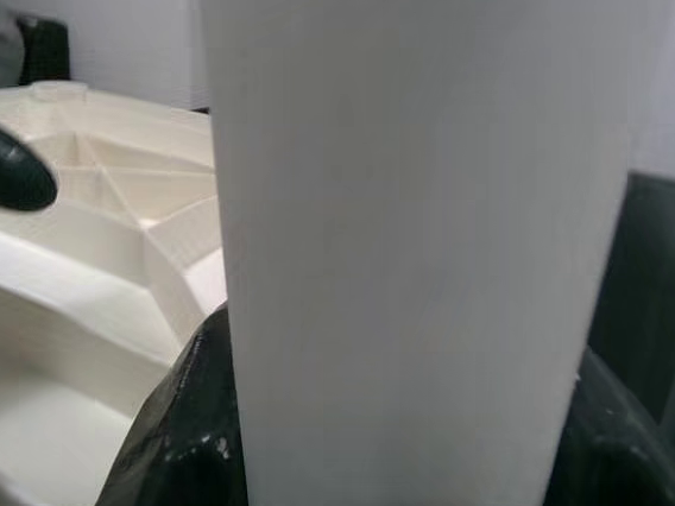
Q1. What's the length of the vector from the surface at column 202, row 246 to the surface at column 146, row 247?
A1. About 0.031 metres

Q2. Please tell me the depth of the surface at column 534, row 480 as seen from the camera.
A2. About 0.057 metres

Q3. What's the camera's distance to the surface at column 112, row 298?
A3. About 0.235 metres

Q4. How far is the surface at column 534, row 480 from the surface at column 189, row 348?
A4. About 0.048 metres

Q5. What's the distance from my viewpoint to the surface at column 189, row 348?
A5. About 0.069 metres

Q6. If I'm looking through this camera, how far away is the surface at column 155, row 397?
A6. About 0.065 metres

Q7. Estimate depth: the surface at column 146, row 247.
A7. About 0.269 metres

